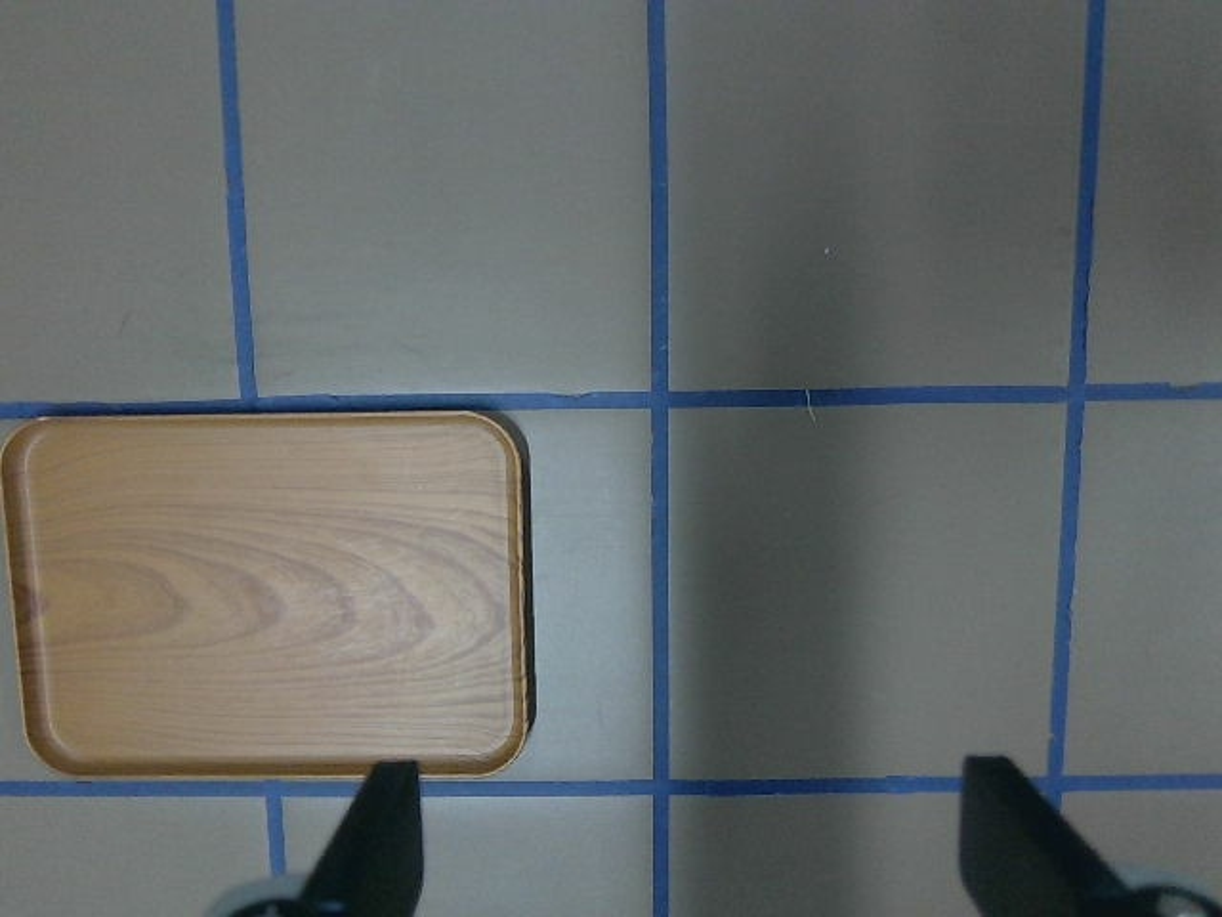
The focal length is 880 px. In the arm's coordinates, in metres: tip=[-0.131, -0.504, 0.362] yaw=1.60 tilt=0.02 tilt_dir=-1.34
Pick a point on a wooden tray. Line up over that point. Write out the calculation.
Wooden tray: pixel (270, 593)
Where the gripper would land: (651, 489)
Gap right in the image ≈ -0.232 m
Gap up in the image ≈ -0.061 m
Image right, in the arm's axes = (cos(yaw), sin(yaw)) = (cos(1.60), sin(1.60)) = (-0.029, 1.000)
Image up, in the arm's axes = (-sin(yaw), cos(yaw)) = (-1.000, -0.029)
Move = gap right · image right + gap up · image up = -0.232 · (-0.029, 1.000) + (-0.061) · (-1.000, -0.029) = (0.068, -0.230) m
New position = tip + move = (-0.131, -0.504) + (0.068, -0.230) = (-0.063, -0.734) m
Length of the move = √(0.068² + (-0.230)²) = 0.240 m
Lined up before moving (within 0.02 m)? 0.240 ≥ 0.02, so no
